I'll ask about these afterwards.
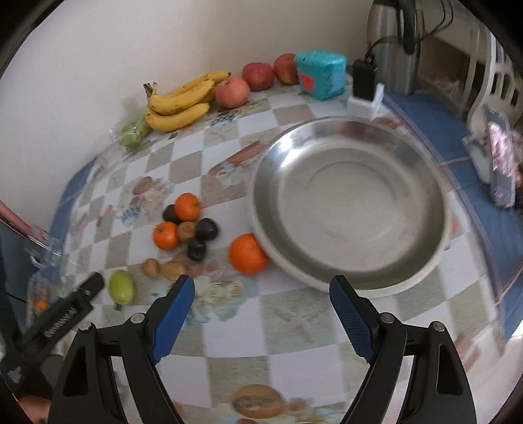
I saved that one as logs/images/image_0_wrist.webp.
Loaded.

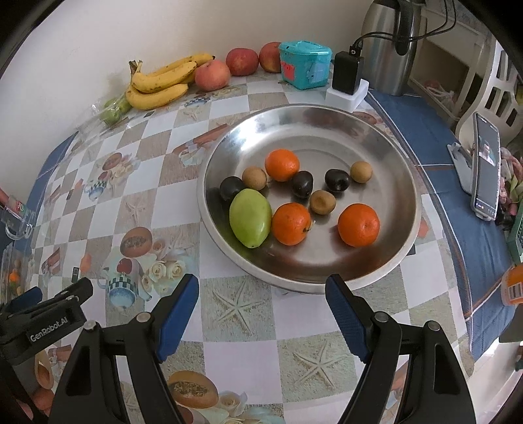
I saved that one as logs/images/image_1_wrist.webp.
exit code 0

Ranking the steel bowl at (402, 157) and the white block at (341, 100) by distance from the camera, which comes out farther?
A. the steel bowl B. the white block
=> B
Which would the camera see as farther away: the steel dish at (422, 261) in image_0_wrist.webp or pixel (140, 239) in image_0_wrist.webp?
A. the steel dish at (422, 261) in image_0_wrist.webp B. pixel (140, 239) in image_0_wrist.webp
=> B
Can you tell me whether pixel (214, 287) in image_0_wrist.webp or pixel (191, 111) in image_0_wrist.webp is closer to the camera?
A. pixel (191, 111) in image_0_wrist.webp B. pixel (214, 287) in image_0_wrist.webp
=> B
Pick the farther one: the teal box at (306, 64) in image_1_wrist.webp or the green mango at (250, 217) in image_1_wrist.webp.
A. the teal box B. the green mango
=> A
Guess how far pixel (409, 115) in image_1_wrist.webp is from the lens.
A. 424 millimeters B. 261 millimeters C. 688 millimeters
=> B
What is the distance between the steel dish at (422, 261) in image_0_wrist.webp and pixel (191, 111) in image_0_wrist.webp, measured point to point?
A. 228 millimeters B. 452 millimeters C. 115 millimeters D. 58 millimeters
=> B
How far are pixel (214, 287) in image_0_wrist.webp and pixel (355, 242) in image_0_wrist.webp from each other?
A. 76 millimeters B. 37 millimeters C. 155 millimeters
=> C
